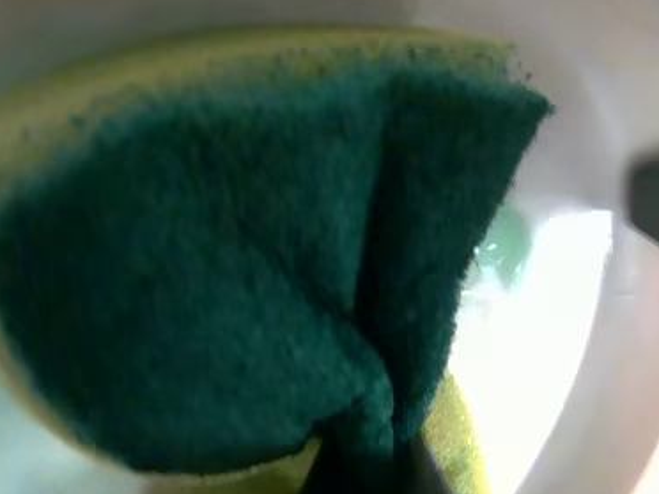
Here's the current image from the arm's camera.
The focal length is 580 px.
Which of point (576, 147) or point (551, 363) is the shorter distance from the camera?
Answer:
point (576, 147)
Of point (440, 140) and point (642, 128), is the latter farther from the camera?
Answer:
yep
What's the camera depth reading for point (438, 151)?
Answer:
87 millimetres
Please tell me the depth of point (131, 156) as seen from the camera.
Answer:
82 millimetres
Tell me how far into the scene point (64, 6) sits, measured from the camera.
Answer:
79 millimetres
